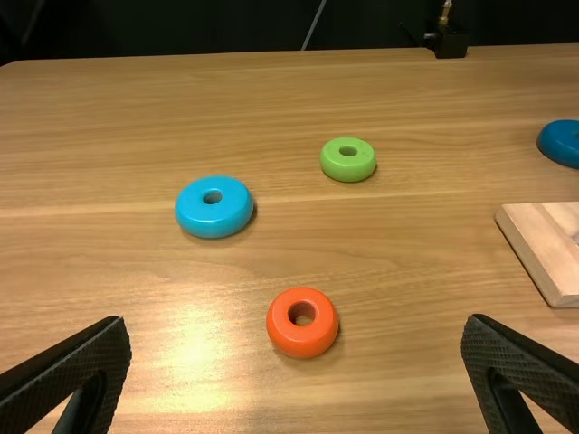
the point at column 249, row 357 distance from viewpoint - 21.1 centimetres.
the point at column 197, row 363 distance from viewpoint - 20.9 centimetres.
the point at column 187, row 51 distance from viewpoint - 60.4 centimetres.
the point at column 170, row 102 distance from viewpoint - 44.3 centimetres.
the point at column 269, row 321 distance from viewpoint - 21.0 centimetres.
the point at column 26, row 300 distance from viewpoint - 24.1 centimetres.
